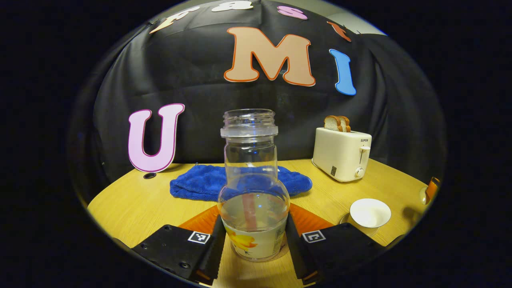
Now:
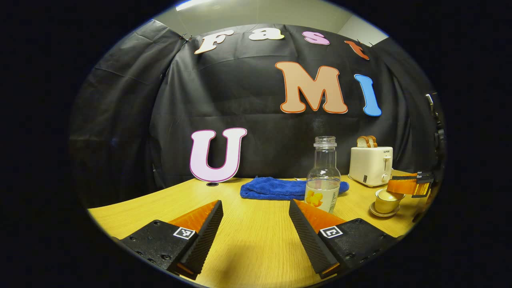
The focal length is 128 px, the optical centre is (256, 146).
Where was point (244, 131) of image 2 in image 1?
[181, 107]
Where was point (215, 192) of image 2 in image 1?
[147, 189]
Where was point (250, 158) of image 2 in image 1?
[189, 140]
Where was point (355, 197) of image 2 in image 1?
[320, 195]
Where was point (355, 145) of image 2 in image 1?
[322, 125]
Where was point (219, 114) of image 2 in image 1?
[156, 89]
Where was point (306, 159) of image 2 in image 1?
hidden
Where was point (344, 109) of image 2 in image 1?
[310, 81]
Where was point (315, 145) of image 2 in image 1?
[223, 135]
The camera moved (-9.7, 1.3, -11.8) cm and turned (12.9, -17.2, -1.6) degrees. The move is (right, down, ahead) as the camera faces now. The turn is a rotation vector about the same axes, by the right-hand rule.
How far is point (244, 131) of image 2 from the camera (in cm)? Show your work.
Match in image 1: (181, 107)
Lens distortion: too large to triangulate
Estimated depth ≈ 67.4 cm
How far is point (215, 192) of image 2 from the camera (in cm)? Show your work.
Match in image 1: (147, 189)
Lens distortion: too large to triangulate
Estimated depth ≈ 41.8 cm
